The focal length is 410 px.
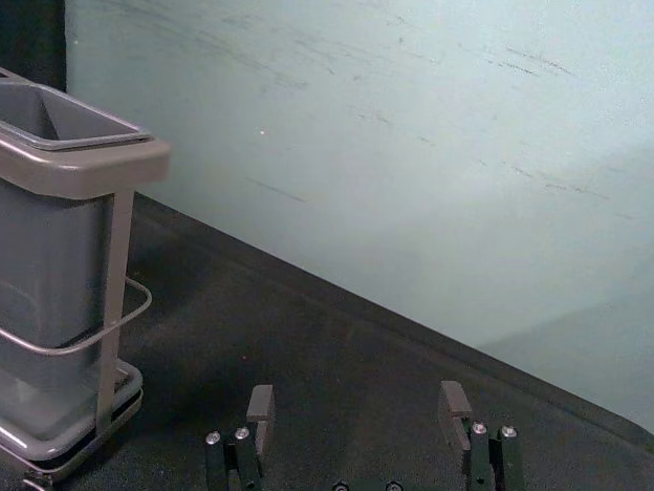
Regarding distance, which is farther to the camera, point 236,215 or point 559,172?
point 236,215

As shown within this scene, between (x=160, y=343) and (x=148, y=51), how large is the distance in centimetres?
63.8

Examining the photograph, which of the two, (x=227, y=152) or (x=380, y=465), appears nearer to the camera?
(x=380, y=465)

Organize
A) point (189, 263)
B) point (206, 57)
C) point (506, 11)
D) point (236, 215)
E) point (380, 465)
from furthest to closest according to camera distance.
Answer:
point (236, 215), point (206, 57), point (506, 11), point (189, 263), point (380, 465)

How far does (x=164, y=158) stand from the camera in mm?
168

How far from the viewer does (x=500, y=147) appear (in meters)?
0.612

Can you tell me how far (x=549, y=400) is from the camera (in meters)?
0.372

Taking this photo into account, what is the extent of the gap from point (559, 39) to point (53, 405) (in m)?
0.661

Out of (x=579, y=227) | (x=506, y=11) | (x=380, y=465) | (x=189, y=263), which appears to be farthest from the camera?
(x=579, y=227)

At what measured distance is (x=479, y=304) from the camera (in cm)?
71.2

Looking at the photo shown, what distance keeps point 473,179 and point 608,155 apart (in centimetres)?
18.2

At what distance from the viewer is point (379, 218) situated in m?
0.712

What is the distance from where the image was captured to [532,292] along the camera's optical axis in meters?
0.675

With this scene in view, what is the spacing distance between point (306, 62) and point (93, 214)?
573 millimetres

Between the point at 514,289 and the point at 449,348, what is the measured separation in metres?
0.351

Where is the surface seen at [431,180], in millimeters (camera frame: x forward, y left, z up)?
(662, -167, 104)

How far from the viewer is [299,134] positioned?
0.702 m

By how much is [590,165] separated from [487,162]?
0.455ft

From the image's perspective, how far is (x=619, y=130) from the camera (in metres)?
0.557

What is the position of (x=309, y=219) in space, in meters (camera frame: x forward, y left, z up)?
(0.755, 0.031, 0.047)

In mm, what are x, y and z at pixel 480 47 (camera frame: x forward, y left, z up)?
(574, -216, 278)

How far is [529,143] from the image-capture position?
59.9cm
